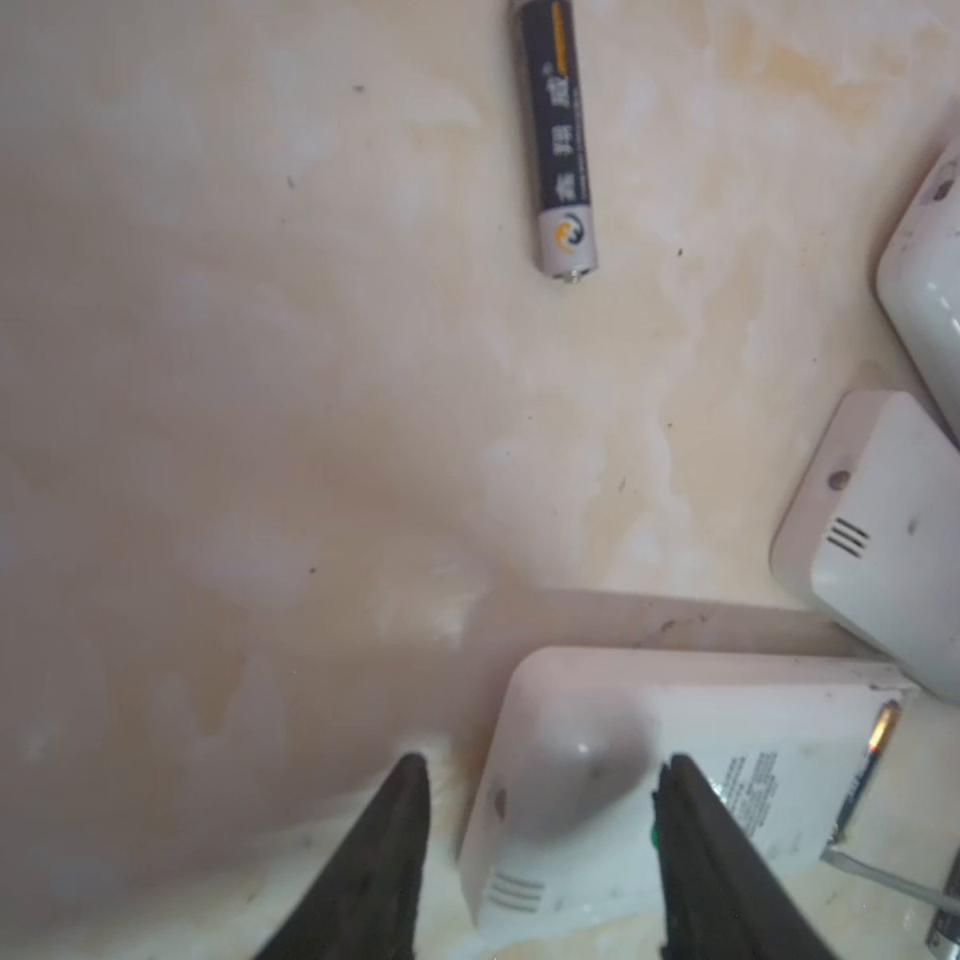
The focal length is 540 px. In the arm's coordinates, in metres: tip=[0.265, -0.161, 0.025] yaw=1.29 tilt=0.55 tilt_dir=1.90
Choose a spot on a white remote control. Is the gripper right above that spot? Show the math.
White remote control: at (625, 749)
Going straight down, the gripper lands at: (537, 790)
Offset right in the picture ≈ 0.017 m
Offset up in the picture ≈ 0.004 m
Picture right, in the arm's axes = (cos(yaw), sin(yaw)) = (cos(1.29), sin(1.29)) = (0.277, 0.961)
Picture up, in the arm's axes = (-sin(yaw), cos(yaw)) = (-0.961, 0.277)
Move = offset right × picture right + offset up × picture up = 0.017 × (0.277, 0.961) + 0.004 × (-0.961, 0.277) = (0.001, 0.017) m
Target = tip + move = (0.265, -0.161) + (0.001, 0.017) = (0.266, -0.144) m
Distance to move = √(0.001² + 0.017²) = 0.017 m
Lined up (within 0.02 m)? 0.017 < 0.02, so yes
